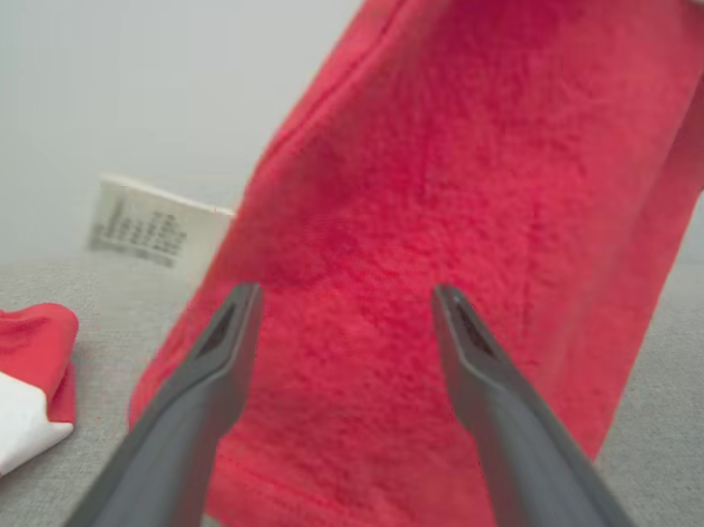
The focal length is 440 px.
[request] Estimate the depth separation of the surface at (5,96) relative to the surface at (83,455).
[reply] By about 15.9 inches.
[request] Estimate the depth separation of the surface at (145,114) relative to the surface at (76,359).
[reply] By about 14.0 inches.
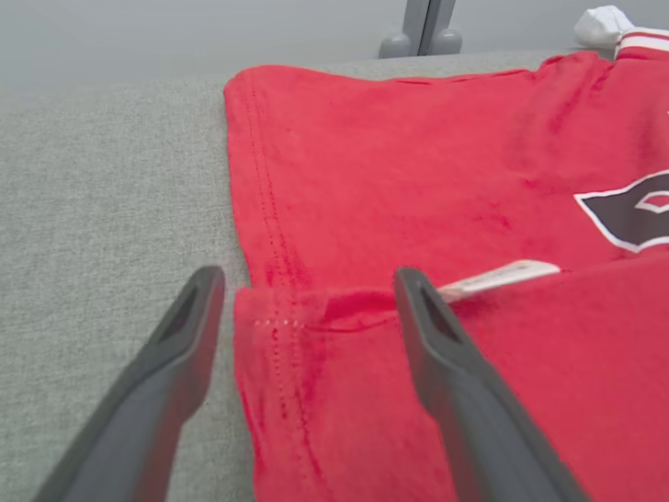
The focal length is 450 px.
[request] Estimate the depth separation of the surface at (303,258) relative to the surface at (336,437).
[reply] By about 1.6 inches.
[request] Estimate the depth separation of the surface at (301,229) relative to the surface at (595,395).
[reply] By about 1.6 inches.
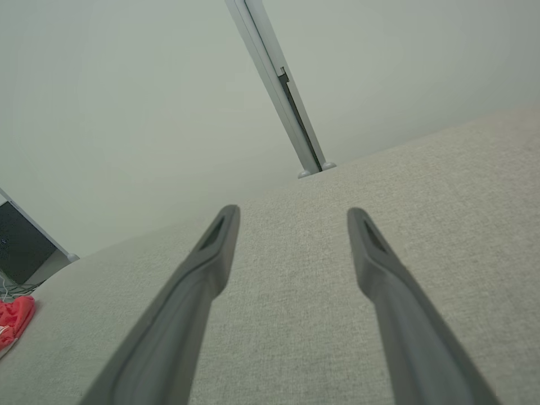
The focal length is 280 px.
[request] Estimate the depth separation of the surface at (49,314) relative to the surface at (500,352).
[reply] By about 12.2 inches.
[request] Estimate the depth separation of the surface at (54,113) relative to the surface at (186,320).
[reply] By about 28.4 inches.
